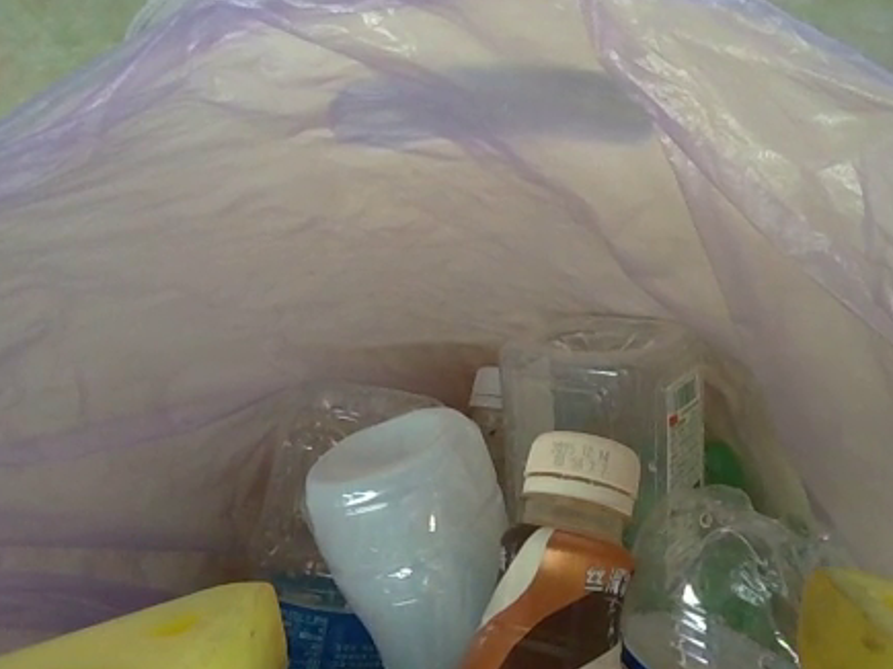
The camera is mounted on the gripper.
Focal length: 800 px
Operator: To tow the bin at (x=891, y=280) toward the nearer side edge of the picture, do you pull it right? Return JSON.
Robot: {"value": "yes"}
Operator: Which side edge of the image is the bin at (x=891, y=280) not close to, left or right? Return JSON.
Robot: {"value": "left"}
